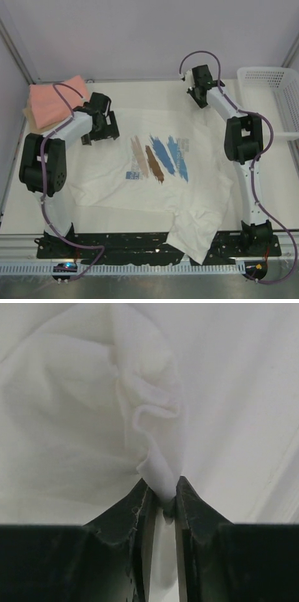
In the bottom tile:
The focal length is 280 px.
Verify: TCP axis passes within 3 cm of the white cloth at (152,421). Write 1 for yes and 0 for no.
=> 1
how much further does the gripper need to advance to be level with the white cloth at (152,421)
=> 2.5 cm
